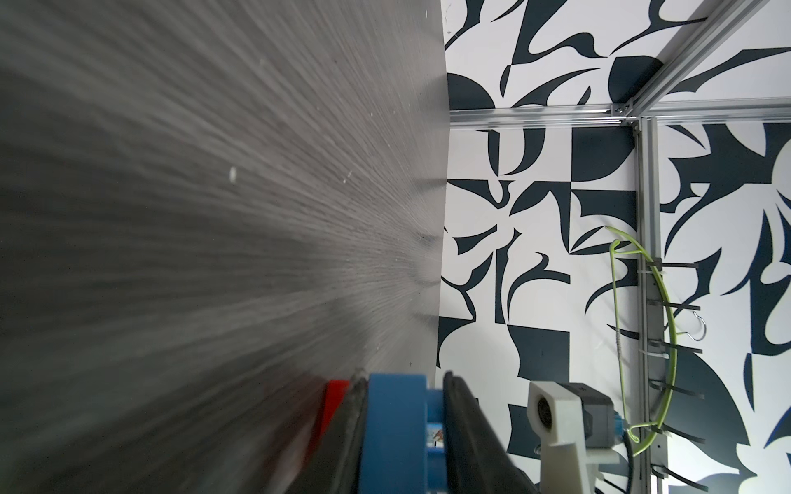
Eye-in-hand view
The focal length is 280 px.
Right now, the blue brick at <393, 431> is 1.7 cm from the gripper tips.
